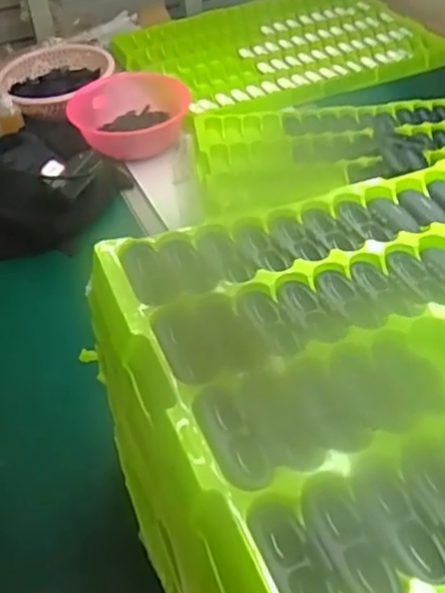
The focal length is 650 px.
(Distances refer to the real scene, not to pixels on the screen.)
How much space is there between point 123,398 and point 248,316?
0.101 metres

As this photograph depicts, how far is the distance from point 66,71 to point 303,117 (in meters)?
0.448

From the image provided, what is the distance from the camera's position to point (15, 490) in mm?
670

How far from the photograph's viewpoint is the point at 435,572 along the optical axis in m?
0.328

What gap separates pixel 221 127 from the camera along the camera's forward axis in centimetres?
99.1

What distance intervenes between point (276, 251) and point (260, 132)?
0.561 metres

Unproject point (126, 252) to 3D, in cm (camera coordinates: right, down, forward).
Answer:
(-7.4, -3.4, 50.0)

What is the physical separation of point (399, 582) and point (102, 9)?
137.8 centimetres

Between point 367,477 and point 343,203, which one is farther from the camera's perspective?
point 343,203

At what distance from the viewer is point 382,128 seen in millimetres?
969

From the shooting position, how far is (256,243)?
505 millimetres

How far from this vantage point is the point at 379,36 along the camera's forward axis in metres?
1.235

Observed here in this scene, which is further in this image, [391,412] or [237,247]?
[237,247]

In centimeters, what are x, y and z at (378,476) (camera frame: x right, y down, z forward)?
(8.4, 9.7, 35.9)

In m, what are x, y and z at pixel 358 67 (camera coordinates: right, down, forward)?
(0.249, -0.419, 1.169)

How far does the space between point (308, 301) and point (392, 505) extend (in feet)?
0.523

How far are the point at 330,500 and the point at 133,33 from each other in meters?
1.115

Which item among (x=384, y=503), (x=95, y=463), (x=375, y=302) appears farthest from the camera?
(x=95, y=463)

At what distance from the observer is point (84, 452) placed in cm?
68.1

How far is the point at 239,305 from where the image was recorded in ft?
1.507

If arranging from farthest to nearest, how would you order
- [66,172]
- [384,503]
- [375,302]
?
[66,172], [375,302], [384,503]

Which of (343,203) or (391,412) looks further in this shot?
(343,203)

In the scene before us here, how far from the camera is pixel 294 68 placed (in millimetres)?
1154
